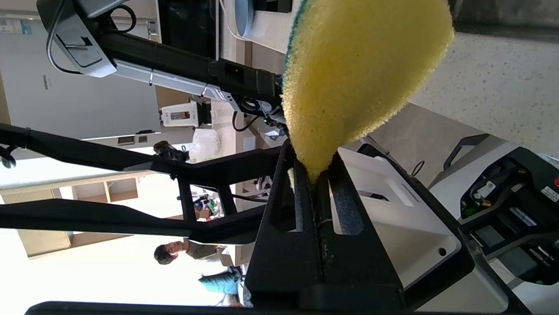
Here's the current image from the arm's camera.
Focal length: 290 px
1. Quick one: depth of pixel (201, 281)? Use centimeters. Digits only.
392
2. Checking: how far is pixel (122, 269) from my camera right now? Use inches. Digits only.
145
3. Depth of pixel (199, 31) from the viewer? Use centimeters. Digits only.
141
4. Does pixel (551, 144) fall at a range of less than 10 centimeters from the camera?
No
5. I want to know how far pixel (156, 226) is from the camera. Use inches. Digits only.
9
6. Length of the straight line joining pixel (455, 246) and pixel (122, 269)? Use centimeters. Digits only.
420
